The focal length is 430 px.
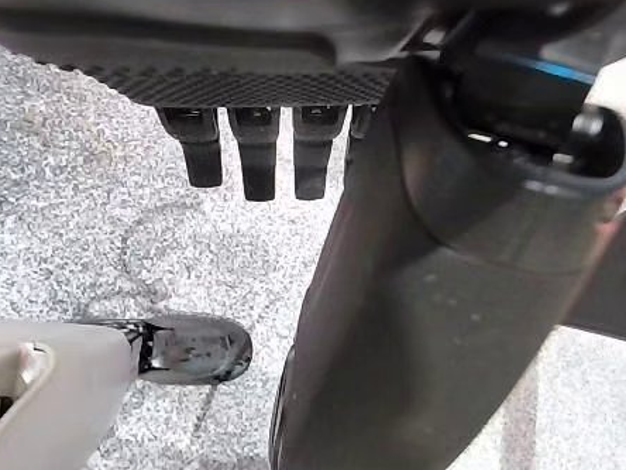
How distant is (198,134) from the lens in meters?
0.14

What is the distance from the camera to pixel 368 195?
0.194 ft

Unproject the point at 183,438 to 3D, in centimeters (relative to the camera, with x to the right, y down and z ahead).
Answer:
(-12.7, 19.9, 41.3)

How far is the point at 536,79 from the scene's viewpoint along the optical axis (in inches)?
2.00

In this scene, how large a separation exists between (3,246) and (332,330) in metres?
0.46

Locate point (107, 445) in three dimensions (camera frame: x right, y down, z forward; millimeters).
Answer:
(-196, 200, 397)

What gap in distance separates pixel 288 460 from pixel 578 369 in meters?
0.58

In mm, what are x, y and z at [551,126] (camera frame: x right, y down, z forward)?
(29, -13, 54)

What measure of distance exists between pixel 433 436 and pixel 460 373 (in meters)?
0.02

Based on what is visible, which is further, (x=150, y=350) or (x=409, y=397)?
(x=150, y=350)

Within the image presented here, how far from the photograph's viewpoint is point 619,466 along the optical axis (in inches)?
20.99

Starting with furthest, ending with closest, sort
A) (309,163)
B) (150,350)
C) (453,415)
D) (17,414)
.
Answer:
(150,350)
(309,163)
(17,414)
(453,415)

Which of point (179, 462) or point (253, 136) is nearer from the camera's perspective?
point (253, 136)

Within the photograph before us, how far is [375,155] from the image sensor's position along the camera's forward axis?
0.196 feet

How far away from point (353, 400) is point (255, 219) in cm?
42.6

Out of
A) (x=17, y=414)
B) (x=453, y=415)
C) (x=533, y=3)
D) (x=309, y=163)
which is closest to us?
(x=533, y=3)

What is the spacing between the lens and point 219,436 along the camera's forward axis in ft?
1.38

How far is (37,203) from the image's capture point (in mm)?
424

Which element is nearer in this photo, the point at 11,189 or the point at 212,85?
the point at 212,85

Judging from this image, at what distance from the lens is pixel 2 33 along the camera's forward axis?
0.05 metres

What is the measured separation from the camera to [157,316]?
413mm

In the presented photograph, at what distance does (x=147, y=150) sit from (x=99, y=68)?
0.44 metres

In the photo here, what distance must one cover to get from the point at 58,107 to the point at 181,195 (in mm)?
167
